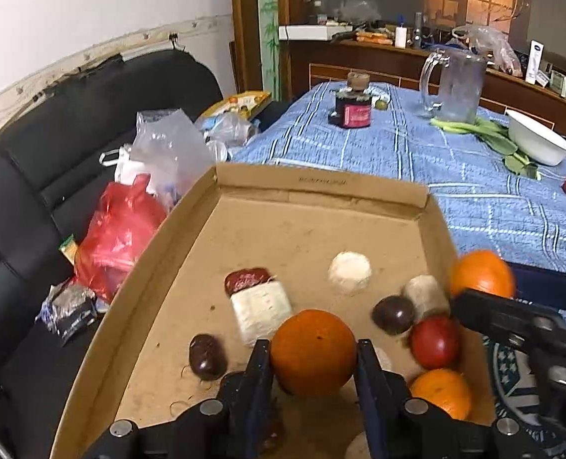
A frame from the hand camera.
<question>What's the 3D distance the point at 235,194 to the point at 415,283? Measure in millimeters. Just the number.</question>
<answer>187</answer>
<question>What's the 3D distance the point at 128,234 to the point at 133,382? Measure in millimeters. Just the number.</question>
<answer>471</answer>
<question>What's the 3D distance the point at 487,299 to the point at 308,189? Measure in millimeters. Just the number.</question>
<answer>198</answer>
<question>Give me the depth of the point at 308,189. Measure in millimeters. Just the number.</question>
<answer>280</answer>
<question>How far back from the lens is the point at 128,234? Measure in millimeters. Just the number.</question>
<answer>559</answer>
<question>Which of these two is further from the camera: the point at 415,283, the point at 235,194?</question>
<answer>point at 235,194</answer>
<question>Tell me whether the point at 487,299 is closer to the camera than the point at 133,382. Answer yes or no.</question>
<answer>Yes</answer>
